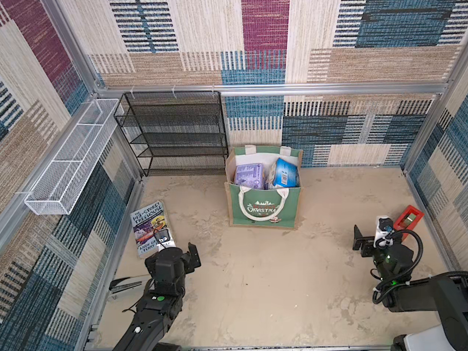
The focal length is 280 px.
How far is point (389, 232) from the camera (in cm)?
75.7
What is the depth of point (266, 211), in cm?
96.1
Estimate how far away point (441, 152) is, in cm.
103.5
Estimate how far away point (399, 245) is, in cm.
71.9
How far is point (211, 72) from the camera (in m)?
0.925
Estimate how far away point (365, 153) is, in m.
1.224
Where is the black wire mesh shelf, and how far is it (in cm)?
(170, 132), 111.8 cm
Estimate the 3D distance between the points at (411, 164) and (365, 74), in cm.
49.5
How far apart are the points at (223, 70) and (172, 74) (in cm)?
16.9
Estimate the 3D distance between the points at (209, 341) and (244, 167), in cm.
56.6
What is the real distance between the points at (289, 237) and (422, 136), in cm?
66.5
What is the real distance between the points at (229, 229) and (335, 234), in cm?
38.9
